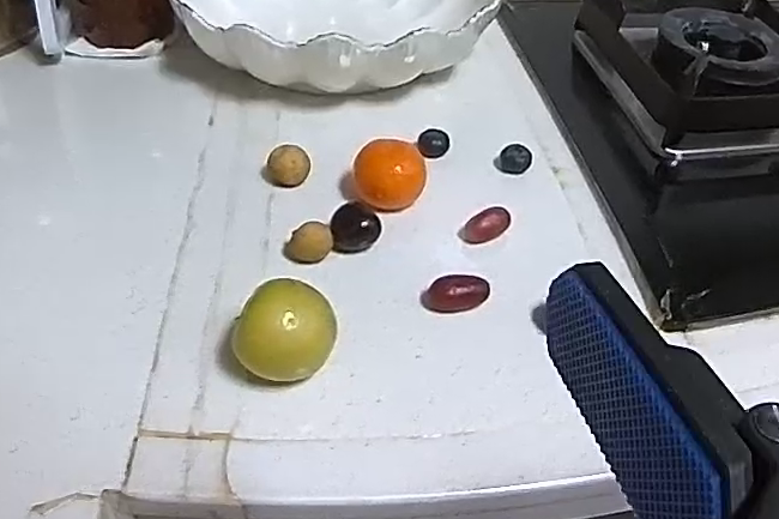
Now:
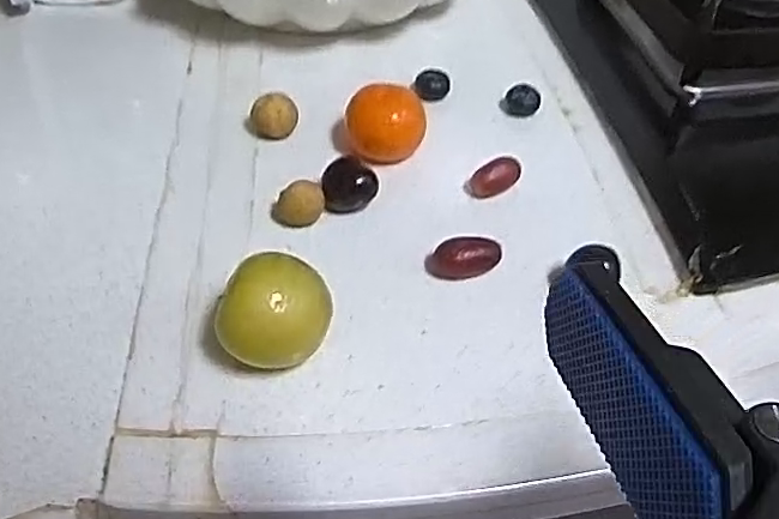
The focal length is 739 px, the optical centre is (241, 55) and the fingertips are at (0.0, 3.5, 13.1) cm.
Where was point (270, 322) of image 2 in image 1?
[282, 336]
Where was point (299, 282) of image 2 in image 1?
[309, 304]
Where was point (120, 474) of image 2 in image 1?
[142, 469]
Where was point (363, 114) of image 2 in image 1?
[370, 166]
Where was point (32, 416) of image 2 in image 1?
[62, 417]
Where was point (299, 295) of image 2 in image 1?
[309, 315]
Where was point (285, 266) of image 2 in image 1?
[298, 290]
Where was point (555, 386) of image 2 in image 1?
[547, 396]
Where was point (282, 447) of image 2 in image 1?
[290, 449]
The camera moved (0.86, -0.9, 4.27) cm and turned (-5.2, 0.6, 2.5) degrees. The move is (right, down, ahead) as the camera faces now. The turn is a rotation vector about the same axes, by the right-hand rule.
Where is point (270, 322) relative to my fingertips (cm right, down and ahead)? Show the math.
Match in image 1: (282, 336)
Lens distortion: too large to triangulate
Estimated depth ≈ 27.0 cm
Right of the camera ≈ 1.1 cm
Down from the camera ≈ 10.2 cm
From the fingertips = (right, down, depth) − fingertips = (1.1, 10.2, 27.0) − (0.0, 3.5, 13.1) = (1.1, 6.7, 13.9) cm
If I closed now, would that point be between the fingertips? no
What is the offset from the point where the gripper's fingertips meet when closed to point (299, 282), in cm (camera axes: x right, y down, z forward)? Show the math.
Match in image 1: (309, 304)
Lens distortion: too large to triangulate
Estimated depth ≈ 27.9 cm
Right of the camera ≈ 2.3 cm
Down from the camera ≈ 8.9 cm
From the fingertips = (right, down, depth) − fingertips = (2.3, 8.9, 27.9) − (0.0, 3.5, 13.1) = (2.3, 5.4, 14.8) cm
If I closed now, would that point be between the fingertips? no
